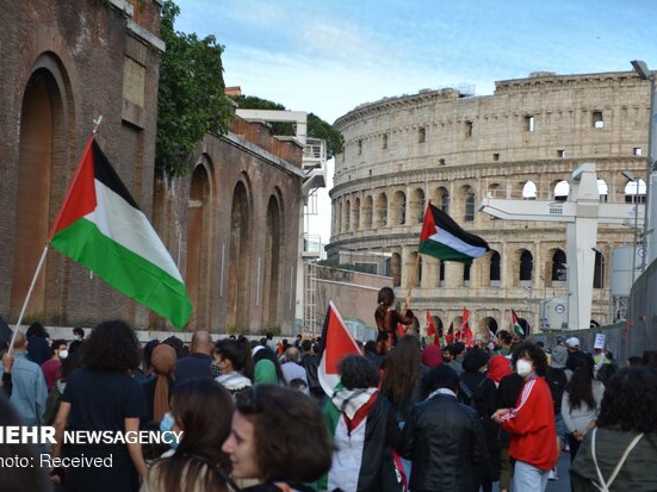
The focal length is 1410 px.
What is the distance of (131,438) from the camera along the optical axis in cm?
632

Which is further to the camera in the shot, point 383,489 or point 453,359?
point 453,359

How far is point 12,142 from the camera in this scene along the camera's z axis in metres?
18.8

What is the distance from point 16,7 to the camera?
1881cm

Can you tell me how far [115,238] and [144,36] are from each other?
53.8ft

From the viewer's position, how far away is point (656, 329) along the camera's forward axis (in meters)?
16.8

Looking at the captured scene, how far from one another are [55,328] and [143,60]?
19.1 feet

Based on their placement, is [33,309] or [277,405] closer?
[277,405]

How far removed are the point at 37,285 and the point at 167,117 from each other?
7540 mm

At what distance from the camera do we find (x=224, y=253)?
33657 millimetres

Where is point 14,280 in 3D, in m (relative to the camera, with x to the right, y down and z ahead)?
(-4.68, 0.52, 21.02)

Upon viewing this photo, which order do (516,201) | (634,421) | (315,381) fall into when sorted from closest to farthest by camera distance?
(634,421)
(315,381)
(516,201)

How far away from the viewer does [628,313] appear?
26107 millimetres

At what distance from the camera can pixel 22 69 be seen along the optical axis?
19.1 meters

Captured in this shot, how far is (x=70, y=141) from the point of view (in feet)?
69.2

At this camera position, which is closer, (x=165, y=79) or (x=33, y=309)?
(x=33, y=309)

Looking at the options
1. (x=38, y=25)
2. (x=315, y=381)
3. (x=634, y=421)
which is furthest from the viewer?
(x=38, y=25)

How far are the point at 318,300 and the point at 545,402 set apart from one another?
168 feet

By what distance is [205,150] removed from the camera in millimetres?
31595

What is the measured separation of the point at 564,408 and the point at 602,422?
4.97 metres

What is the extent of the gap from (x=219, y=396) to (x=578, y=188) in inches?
1852

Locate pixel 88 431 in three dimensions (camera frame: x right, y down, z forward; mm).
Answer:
(-1086, 843, 6383)

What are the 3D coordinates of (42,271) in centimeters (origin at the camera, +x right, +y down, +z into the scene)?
(-429, 38, 2114)
